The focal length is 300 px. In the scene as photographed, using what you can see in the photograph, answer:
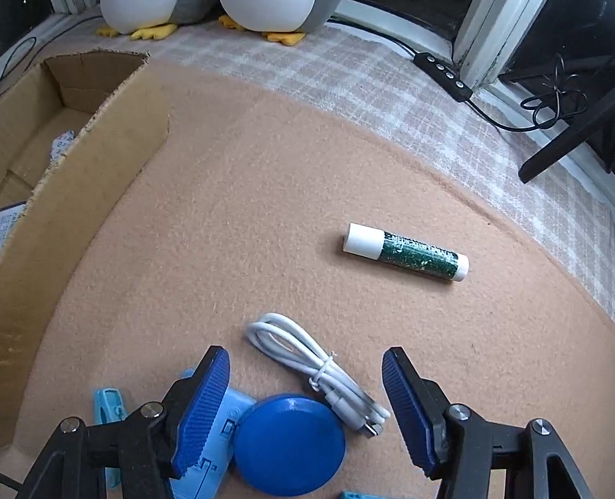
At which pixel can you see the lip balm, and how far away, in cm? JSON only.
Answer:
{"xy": [407, 253], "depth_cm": 14.7}

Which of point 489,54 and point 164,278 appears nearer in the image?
point 164,278

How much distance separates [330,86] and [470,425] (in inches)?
9.48

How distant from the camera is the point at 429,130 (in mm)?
210

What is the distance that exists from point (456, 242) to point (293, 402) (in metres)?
0.134

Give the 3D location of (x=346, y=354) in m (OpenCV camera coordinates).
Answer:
(0.019, 0.051, 0.139)

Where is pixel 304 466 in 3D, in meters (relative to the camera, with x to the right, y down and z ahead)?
(-0.001, 0.092, 0.103)

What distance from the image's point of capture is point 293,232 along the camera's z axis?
0.162 m

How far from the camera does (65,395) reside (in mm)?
112

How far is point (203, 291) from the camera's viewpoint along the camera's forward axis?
0.145 meters

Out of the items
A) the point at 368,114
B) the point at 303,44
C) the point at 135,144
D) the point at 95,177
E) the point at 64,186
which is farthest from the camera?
the point at 303,44

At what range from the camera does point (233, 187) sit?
6.68 inches

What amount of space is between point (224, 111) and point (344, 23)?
207 mm

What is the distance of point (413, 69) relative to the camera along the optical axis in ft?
0.817

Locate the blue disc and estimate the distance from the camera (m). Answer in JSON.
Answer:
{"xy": [288, 444], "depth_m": 0.106}

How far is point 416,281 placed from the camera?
15.8cm

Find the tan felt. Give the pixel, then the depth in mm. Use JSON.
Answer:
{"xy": [254, 209], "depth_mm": 165}

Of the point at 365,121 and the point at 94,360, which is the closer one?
the point at 94,360

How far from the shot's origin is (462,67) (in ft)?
0.788

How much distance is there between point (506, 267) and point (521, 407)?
0.306 ft
